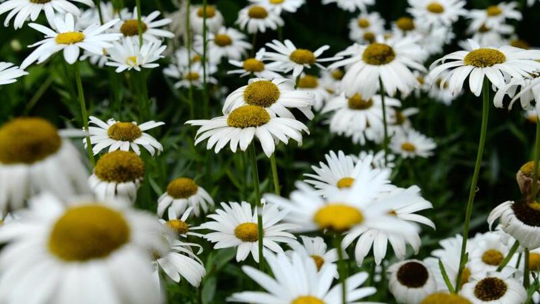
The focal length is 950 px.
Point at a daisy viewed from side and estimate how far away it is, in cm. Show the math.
Location: (246, 229)
Endpoints: (200, 226), (295, 237)
Apparent size = √((295 − 200)² + (237 − 226)²) = 96 px
Physical size ≈ 7.6 cm
Depth = focal length × physical size ÷ apparent size = 950 × 7.6 ÷ 96 = 75.2 cm
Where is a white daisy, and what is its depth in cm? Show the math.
Location: (69, 40)
Endpoints: (29, 46), (120, 34)
Apparent size = √((120 − 29)² + (46 − 34)²) = 92 px
Physical size ≈ 7.1 cm
Depth = focal length × physical size ÷ apparent size = 950 × 7.1 ÷ 92 = 73.3 cm
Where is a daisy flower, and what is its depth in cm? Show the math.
Location: (248, 130)
Endpoints: (187, 123), (308, 130)
Apparent size = √((308 − 187)² + (130 − 123)²) = 121 px
Physical size ≈ 9.0 cm
Depth = focal length × physical size ÷ apparent size = 950 × 9.0 ÷ 121 = 70.7 cm
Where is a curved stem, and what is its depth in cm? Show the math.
Location: (474, 178)
Endpoints: (457, 292), (486, 77)
Apparent size = √((486 − 457)² + (292 − 77)²) = 217 px
Physical size ≈ 16.4 cm
Depth = focal length × physical size ÷ apparent size = 950 × 16.4 ÷ 217 = 71.8 cm
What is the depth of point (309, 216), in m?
0.531
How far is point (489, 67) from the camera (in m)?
0.758
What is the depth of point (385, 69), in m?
0.904
